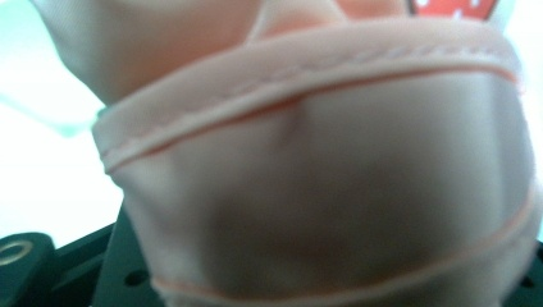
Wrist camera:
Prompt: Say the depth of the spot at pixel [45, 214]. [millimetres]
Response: Its depth is about 285 mm.

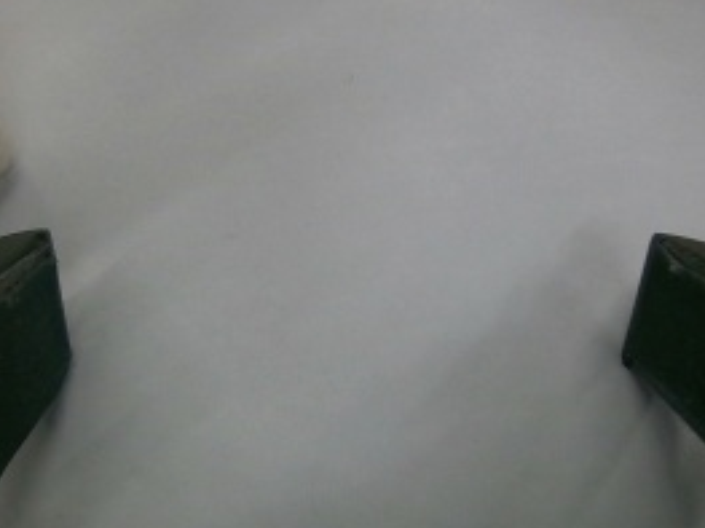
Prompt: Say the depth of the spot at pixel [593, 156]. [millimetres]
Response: Its depth is about 121 mm.

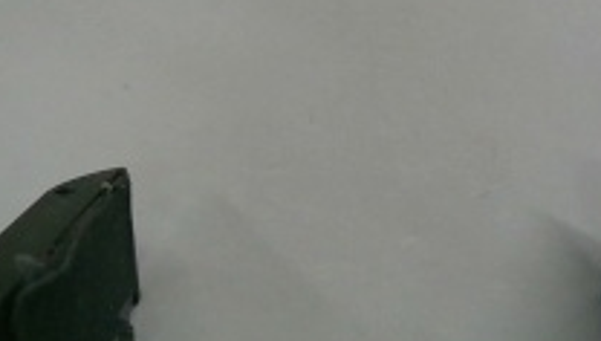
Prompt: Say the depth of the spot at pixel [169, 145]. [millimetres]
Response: Its depth is about 122 mm.

